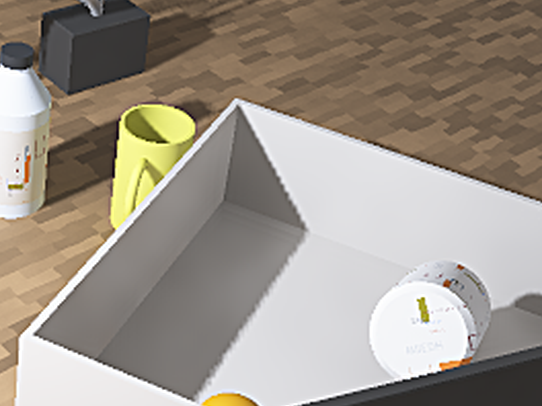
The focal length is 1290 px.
Out of point (x=481, y=191) and the jar near (x=430, y=320), the one further from the camera is point (x=481, y=191).
The bottle near (x=11, y=136) appears at a camera distance of 1180 millimeters.
Seen from the camera, point (x=118, y=78) lies at a depth of 1467 millimeters.
